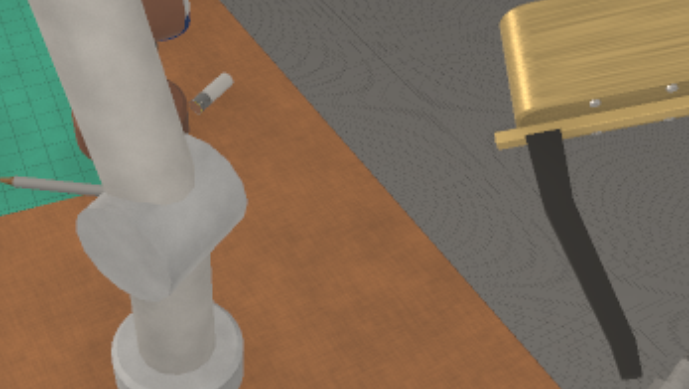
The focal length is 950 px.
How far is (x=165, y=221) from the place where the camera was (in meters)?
0.52

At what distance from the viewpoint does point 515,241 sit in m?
1.90

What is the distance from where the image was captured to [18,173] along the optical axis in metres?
0.80

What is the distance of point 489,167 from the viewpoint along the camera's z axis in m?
2.05

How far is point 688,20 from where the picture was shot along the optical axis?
1.453 feet

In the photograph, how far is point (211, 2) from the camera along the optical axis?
3.278ft

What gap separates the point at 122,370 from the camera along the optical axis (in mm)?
629
